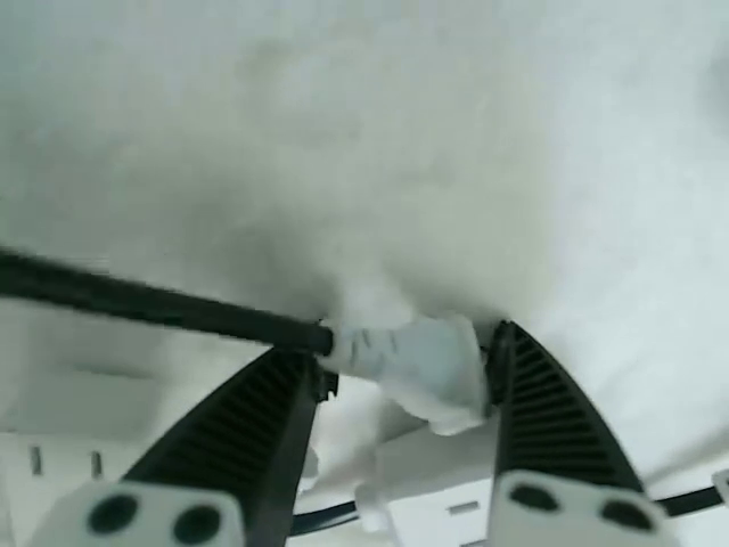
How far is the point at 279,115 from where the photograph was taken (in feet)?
0.341

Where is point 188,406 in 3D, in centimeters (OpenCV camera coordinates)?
(-4.2, 3.4, 12.7)

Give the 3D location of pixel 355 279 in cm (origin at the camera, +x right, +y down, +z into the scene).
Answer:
(-0.1, 0.3, 11.7)

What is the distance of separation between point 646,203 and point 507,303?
3.7 centimetres

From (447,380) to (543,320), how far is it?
0.031 m

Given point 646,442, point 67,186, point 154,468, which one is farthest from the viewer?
point 646,442

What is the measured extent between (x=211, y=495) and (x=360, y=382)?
5.5 cm

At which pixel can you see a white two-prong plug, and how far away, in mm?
(416, 362), 110 mm

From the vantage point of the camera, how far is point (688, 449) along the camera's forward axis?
5.49 inches

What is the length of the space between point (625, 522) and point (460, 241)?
0.062 m

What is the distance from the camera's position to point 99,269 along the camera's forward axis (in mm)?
114

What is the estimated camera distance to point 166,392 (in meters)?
0.125

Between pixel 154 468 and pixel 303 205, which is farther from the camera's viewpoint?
pixel 303 205

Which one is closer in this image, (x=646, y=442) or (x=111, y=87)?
(x=111, y=87)

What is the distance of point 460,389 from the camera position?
0.110m

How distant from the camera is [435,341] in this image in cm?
11.2

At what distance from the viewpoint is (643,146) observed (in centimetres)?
11.0

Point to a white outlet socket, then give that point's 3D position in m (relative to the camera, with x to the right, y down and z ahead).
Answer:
[63,462], at (-0.065, 0.043, 0.115)

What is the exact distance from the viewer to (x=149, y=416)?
0.122 metres
